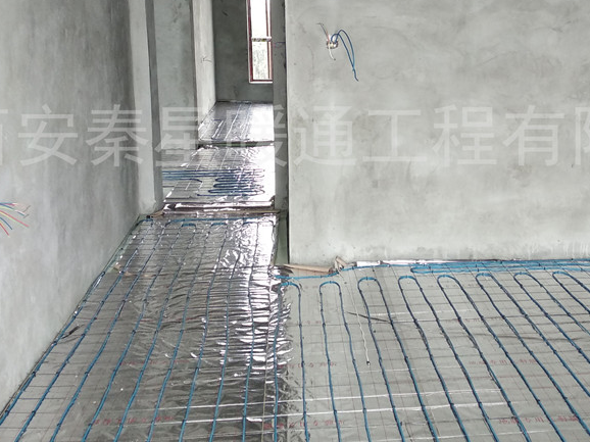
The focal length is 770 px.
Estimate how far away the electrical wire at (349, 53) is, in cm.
429.7
